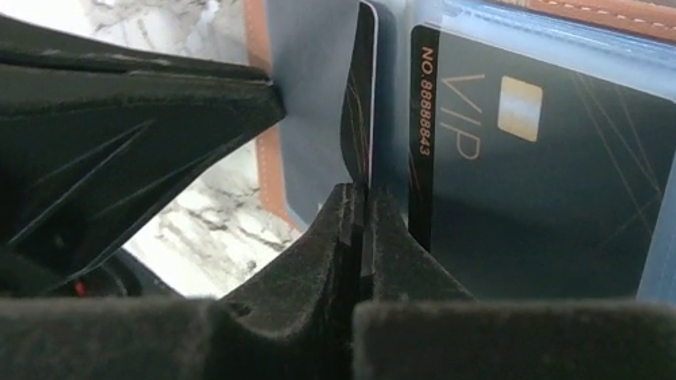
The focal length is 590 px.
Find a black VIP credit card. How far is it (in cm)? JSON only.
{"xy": [542, 143], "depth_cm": 11.7}
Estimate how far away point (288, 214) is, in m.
0.20
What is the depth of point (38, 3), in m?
0.30
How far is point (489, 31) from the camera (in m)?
0.12
